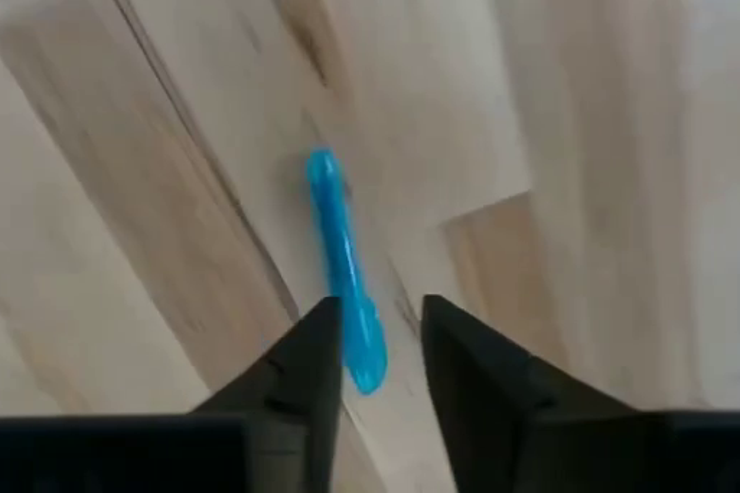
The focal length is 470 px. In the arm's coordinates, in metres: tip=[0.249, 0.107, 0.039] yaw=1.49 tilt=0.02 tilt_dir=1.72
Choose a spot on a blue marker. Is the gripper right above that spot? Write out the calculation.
Blue marker: at (345, 268)
Where the gripper would land: (368, 235)
Gap right in the picture ≈ -0.007 m
Gap up in the picture ≈ -0.009 m
Picture right, in the arm's axes = (cos(yaw), sin(yaw)) = (cos(1.49), sin(1.49)) = (0.081, 0.997)
Picture up, in the arm's axes = (-sin(yaw), cos(yaw)) = (-0.997, 0.081)
Move = gap right × picture right + gap up × picture up = -0.007 × (0.081, 0.997) + (-0.009) × (-0.997, 0.081) = (0.008, -0.008) m
New position = tip + move = (0.249, 0.107) + (0.008, -0.008) = (0.257, 0.099) m
Length of the move = √(0.008² + (-0.008)²) = 0.011 m
Lined up (within 0.02 m)? 0.011 < 0.02, so yes
